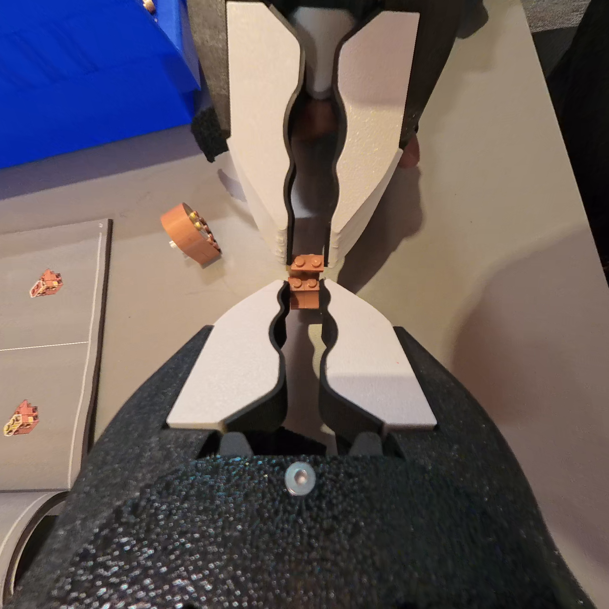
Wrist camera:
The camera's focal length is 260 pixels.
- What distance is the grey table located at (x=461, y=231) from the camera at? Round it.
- Approximately 16 centimeters.
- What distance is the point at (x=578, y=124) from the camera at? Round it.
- Approximately 17 centimeters.
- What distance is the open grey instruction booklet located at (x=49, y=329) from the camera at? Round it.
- Approximately 18 centimeters.
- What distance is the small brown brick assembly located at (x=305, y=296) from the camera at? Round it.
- Approximately 14 centimeters.
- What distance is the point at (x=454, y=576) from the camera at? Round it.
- Approximately 4 centimeters.
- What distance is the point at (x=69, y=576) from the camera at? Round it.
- Approximately 4 centimeters.
